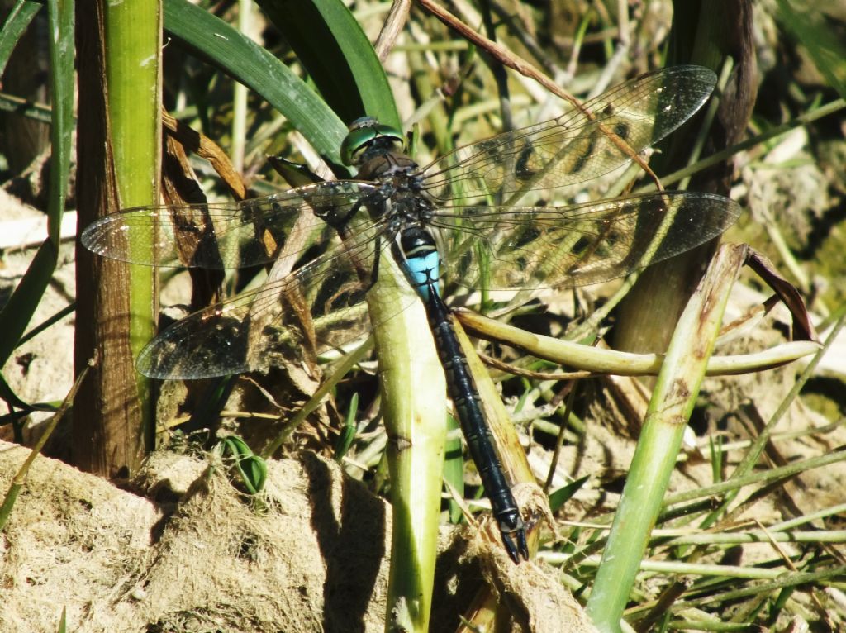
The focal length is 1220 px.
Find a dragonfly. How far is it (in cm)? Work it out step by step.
Pixel: (422, 239)
Edges: (143, 350), (732, 203)
Size in pixels = √((732 − 143)² + (350 − 203)²) = 607 px
Physical size ≈ 8.6 cm
Depth = focal length × physical size / size in pixels = 1220 × 8.6 / 607 = 17.3 cm
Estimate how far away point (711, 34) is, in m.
0.175
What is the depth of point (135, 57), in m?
0.144
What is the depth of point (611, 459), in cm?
19.4
